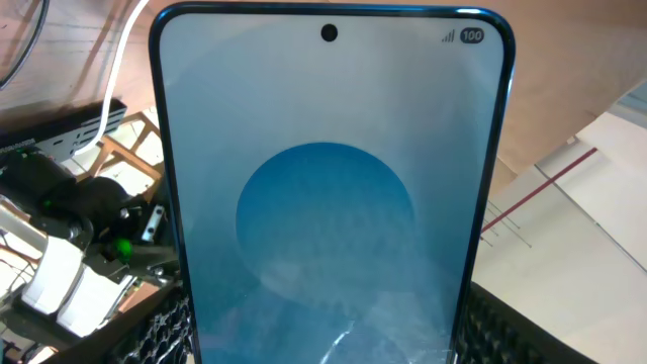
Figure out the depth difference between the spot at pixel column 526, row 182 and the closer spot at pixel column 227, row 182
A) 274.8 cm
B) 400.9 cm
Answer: A)
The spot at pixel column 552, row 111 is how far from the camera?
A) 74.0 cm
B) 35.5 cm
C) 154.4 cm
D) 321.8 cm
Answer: A)
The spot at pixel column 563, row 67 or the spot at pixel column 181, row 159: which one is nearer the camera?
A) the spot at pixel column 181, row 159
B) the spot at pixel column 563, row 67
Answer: A)
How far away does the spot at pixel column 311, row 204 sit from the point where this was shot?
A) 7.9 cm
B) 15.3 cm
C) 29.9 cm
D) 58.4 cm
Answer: A)
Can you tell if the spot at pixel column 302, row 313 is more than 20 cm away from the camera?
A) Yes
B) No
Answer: B)
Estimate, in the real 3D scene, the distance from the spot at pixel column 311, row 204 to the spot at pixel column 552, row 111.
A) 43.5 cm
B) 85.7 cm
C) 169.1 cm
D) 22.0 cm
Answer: B)
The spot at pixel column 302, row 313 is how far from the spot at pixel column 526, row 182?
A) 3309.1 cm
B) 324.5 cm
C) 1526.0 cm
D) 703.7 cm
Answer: B)
